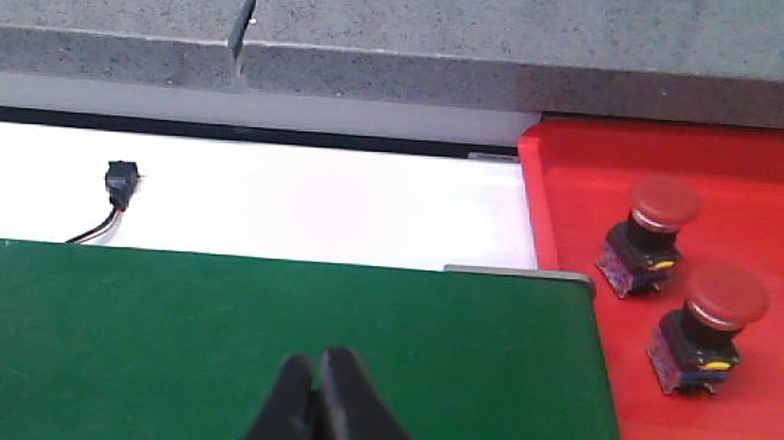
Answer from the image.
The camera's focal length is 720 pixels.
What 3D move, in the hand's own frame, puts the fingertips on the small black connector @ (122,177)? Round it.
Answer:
Left by 14 cm; down by 9 cm; forward by 40 cm
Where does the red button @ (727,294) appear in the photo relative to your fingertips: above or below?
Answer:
Above
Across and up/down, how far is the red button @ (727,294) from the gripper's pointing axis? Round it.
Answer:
Right by 20 cm; down by 9 cm
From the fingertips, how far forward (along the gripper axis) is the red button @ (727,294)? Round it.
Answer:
23 cm
